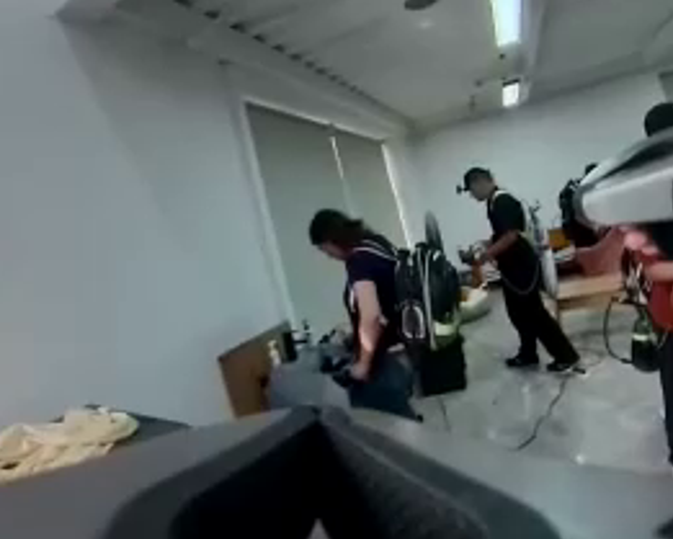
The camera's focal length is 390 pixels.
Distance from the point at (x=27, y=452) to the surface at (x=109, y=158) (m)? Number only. 1.19
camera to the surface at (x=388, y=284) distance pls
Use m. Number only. 1.64
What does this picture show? A tilted view of a white-walled room where several people stand, some wearing backpacks with cables and busy with things in front of them, with dark gripper parts in the foreground.
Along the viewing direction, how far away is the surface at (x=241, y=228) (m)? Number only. 2.14
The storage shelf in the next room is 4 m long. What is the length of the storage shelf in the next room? 4 m long
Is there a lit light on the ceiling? Yes, there is a bright light on the ceiling.
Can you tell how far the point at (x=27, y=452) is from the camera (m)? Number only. 0.65
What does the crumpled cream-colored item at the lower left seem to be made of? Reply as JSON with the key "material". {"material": "fabric"}
